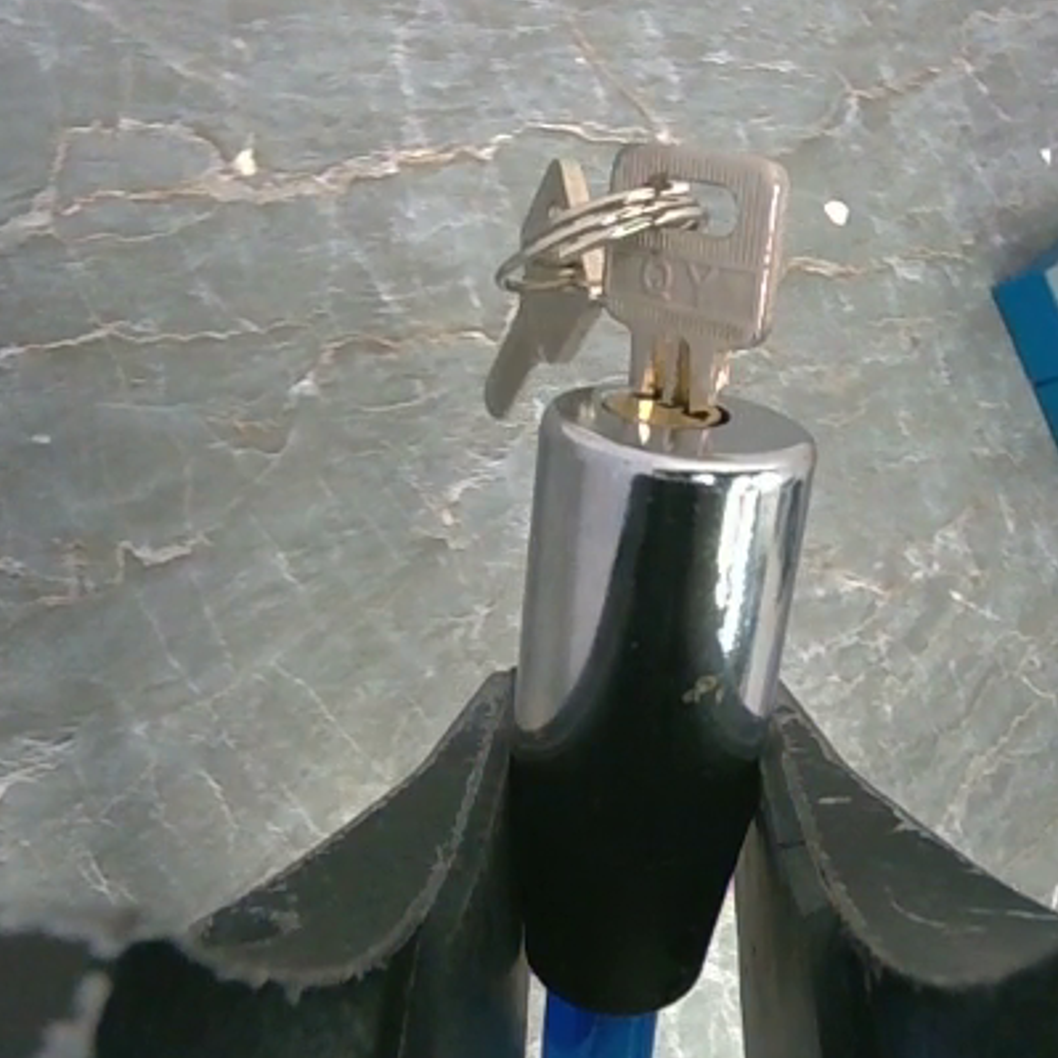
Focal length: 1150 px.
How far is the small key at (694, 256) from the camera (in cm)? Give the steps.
Real span ≈ 2.3 cm
Endpoints: (679, 410), (705, 151)
Span in pixels = sqrt((705 - 679)^2 + (410 - 151)^2) = 260 px
Distance from the camera = focal length * real span / span in pixels = 1150 * 2.3 / 260 = 10.2 cm
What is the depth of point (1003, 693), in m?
0.337
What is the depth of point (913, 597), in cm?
31.9
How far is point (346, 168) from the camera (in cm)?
23.6
